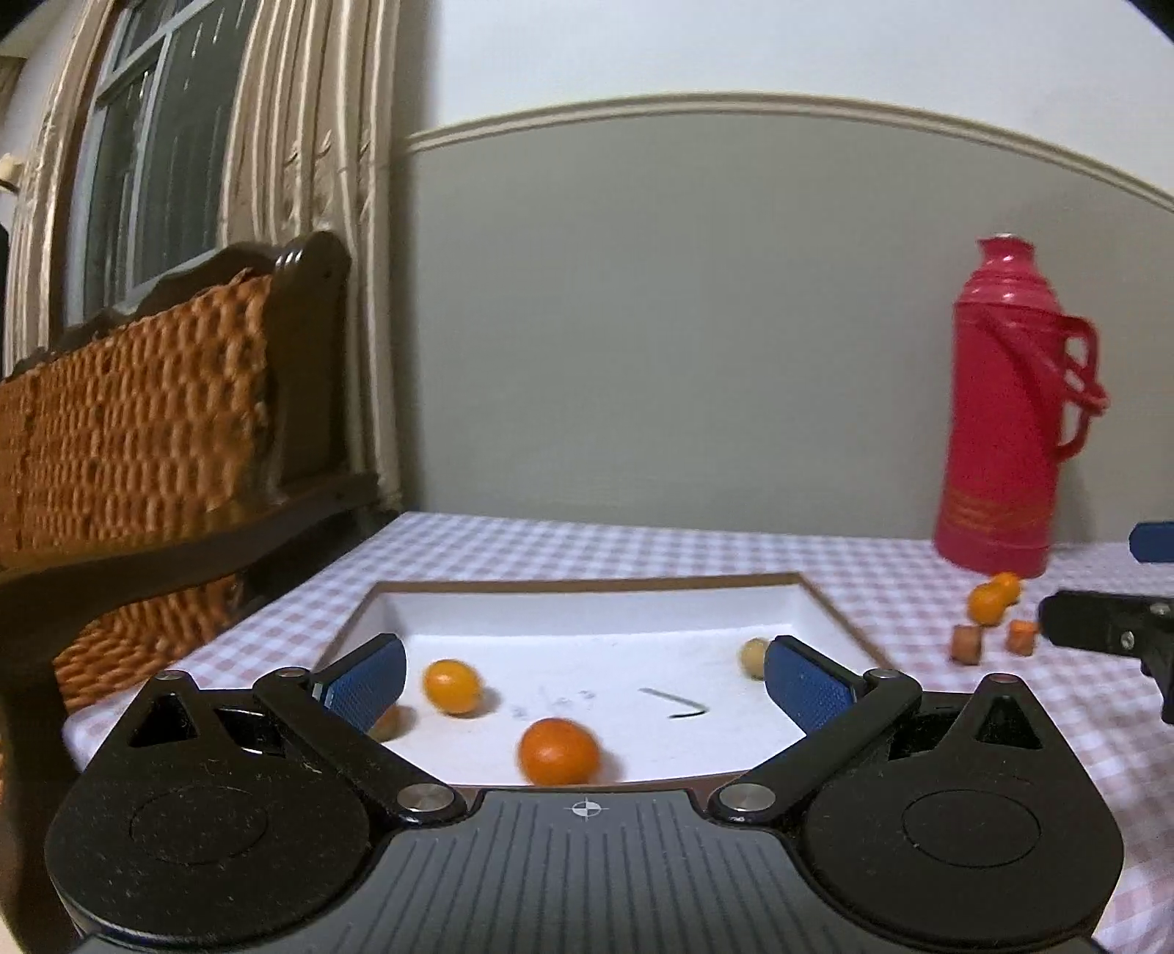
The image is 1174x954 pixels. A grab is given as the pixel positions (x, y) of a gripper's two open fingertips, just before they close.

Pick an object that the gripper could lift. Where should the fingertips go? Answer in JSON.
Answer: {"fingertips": [[416, 689], [495, 715]]}

